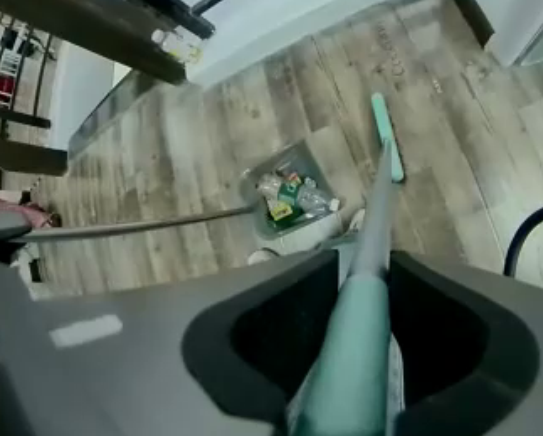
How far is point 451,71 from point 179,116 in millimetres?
1083

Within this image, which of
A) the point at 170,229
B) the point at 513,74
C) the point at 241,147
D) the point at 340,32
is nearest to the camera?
the point at 513,74

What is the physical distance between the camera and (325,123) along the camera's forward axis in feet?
2.446

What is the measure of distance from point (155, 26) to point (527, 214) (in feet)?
4.588

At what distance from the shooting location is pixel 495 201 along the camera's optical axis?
522mm

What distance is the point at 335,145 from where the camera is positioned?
0.738 meters

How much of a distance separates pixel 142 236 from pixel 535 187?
5.110 ft

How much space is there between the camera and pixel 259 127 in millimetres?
874

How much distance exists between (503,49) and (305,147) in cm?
67.5

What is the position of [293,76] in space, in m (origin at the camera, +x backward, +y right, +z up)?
(-0.784, 0.051, 0.469)

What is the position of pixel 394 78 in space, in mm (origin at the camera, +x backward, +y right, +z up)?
(-609, 346, 402)

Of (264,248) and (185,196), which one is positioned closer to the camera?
(264,248)

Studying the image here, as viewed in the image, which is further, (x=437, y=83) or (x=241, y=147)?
(x=241, y=147)

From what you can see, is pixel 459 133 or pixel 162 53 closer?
pixel 459 133

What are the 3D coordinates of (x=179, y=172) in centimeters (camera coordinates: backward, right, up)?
(-110.7, -39.0, 17.2)

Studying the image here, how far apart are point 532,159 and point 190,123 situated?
122.9cm

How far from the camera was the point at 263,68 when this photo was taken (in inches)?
33.26

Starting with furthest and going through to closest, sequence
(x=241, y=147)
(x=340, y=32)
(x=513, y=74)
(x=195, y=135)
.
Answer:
(x=195, y=135) → (x=241, y=147) → (x=340, y=32) → (x=513, y=74)

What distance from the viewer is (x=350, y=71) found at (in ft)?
2.220

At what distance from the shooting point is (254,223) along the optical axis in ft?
3.045

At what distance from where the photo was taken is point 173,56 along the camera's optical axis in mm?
888

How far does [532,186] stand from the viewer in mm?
458

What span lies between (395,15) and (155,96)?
113.8cm
